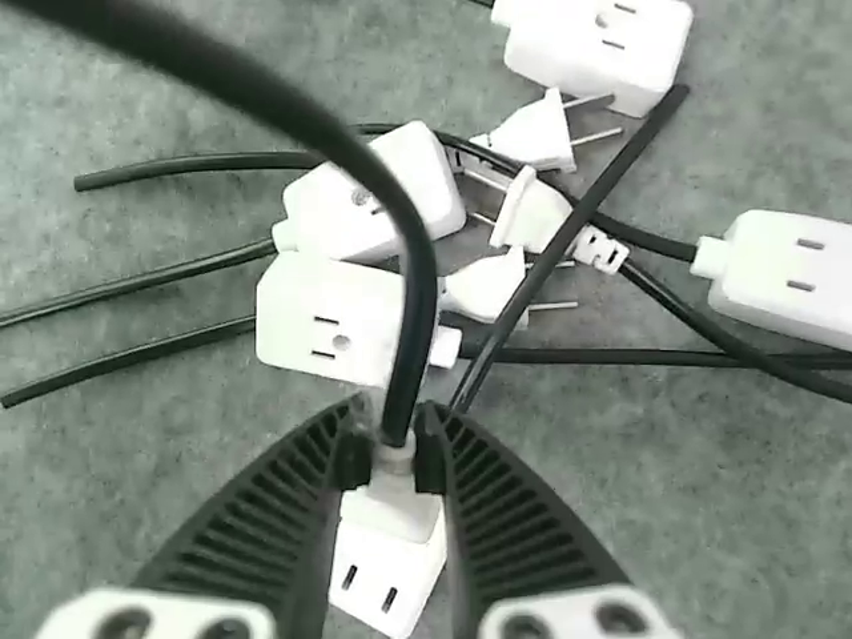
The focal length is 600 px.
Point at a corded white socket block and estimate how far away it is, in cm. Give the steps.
Pixel: (779, 269)
Endpoints: (767, 327), (791, 213)
Size in the image = sqrt((791 - 767)^2 + (327 - 213)^2) = 116 px
Physical size ≈ 3.1 cm
Depth = focal length * physical size / size in the image = 600 * 3.1 / 116 = 16.0 cm
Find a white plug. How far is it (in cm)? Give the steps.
Pixel: (329, 316)
Endpoints: (315, 373), (338, 262)
Size in the image = sqrt((338 - 315)^2 + (373 - 262)^2) = 113 px
Physical size ≈ 3.1 cm
Depth = focal length * physical size / size in the image = 600 * 3.1 / 113 = 16.5 cm
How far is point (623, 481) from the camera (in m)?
0.176
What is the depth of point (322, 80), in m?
0.207
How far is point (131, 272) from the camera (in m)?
0.205
